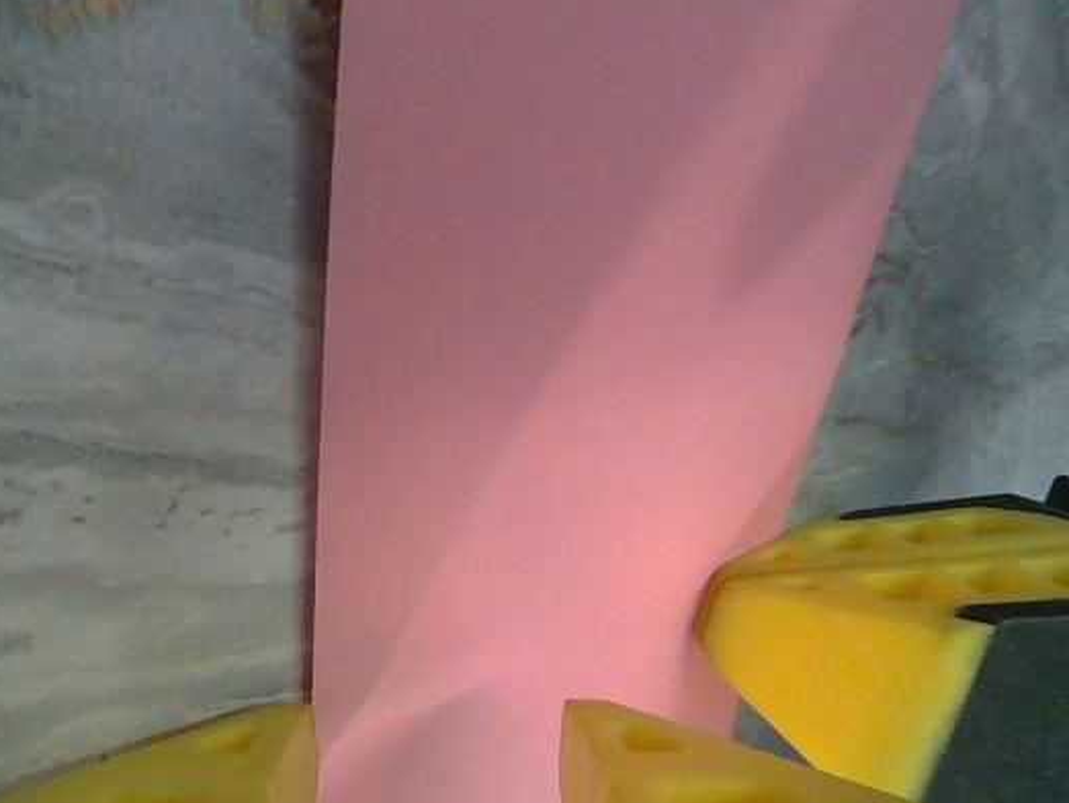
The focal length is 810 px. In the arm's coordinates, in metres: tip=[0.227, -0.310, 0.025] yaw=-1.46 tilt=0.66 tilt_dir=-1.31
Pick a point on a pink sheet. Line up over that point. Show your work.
Pink sheet: at (621, 160)
Spot straight below the gripper: (383, 699)
Offset right in the picture ≈ 0.034 m
Offset up in the picture ≈ 0.064 m
Picture right, in the arm's axes = (cos(yaw), sin(yaw)) = (cos(-1.46), sin(-1.46)) = (0.111, -0.994)
Picture up, in the arm's axes = (-sin(yaw), cos(yaw)) = (0.994, 0.111)
Move = offset right × picture right + offset up × picture up = 0.034 × (0.111, -0.994) + 0.064 × (0.994, 0.111) = (0.067, -0.027) m
Target = tip + move = (0.227, -0.310) + (0.067, -0.027) = (0.294, -0.337) m
Distance to move = √(0.067² + (-0.027)²) = 0.072 m
Lined up already (within 0.02 m)? 0.072 ≥ 0.02, so no
